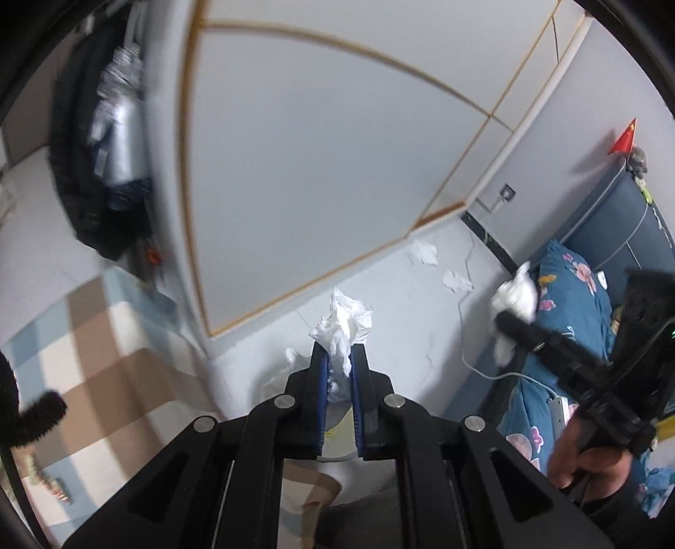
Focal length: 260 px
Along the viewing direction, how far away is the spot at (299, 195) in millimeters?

354 mm

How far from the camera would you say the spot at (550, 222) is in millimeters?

1011 mm

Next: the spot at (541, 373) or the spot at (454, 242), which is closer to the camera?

The spot at (541, 373)

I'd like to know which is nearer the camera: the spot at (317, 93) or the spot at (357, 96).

The spot at (317, 93)

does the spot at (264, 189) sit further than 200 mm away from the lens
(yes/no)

Yes

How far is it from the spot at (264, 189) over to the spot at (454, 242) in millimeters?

1199 mm

